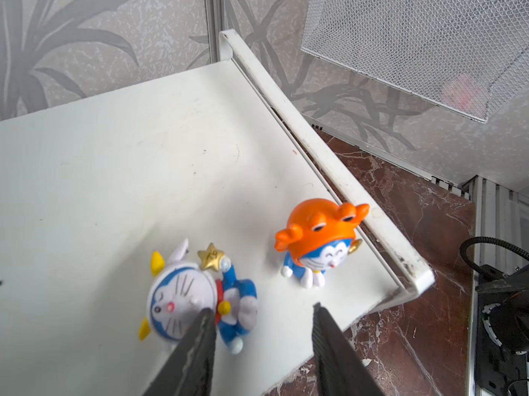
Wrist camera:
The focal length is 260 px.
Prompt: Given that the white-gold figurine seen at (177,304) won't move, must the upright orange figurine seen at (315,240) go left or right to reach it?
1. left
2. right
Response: 1

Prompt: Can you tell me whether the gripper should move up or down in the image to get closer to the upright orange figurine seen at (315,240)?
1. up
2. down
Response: 1

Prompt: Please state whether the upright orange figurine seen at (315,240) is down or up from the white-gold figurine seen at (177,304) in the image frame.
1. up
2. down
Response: 1

